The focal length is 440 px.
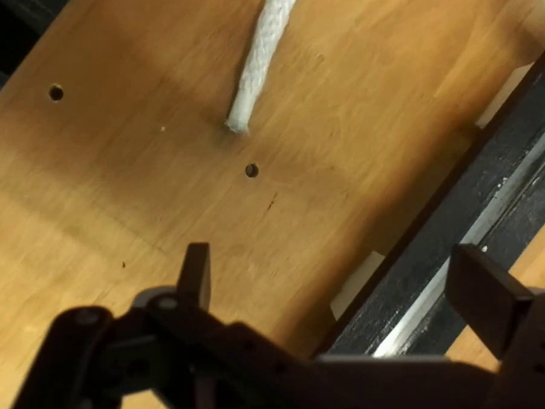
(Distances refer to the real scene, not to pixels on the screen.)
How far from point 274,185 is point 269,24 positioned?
10.4 centimetres

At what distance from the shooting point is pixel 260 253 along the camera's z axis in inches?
12.35

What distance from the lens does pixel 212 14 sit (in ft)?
0.927

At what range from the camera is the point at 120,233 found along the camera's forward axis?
290mm

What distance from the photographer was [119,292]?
11.63 inches

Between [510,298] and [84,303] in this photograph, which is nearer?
[510,298]

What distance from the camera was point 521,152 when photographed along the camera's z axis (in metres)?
0.285

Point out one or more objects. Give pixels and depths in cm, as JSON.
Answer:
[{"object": "table", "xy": [149, 191], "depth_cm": 29.0}, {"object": "black bar", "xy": [488, 173], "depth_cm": 28.2}]

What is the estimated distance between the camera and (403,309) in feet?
0.912

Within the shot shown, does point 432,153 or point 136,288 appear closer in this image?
point 136,288

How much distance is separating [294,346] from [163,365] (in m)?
0.229

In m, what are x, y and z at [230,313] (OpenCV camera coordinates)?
(-0.030, 0.078, 0.315)

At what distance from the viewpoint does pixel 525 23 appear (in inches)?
13.04

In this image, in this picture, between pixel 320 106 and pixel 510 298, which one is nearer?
pixel 510 298

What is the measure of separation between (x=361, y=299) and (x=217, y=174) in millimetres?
123

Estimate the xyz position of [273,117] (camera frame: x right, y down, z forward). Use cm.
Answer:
(0.1, -5.9, 30.1)

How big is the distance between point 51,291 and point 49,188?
0.069 meters

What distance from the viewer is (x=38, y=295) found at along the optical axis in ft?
0.932
